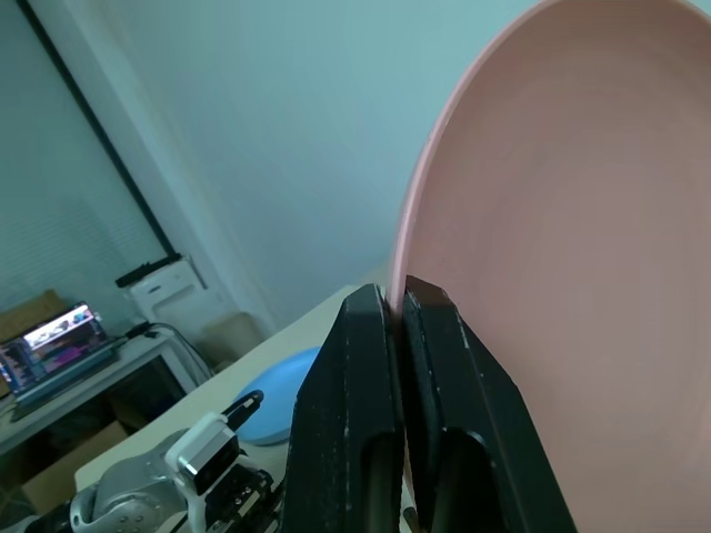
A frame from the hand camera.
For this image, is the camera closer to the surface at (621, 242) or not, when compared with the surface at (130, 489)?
yes
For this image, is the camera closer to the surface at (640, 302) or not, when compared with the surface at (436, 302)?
no
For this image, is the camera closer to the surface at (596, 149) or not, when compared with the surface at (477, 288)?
no
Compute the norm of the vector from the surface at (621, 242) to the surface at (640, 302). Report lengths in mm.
22
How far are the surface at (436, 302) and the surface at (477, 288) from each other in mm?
42
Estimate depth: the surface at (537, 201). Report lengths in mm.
128
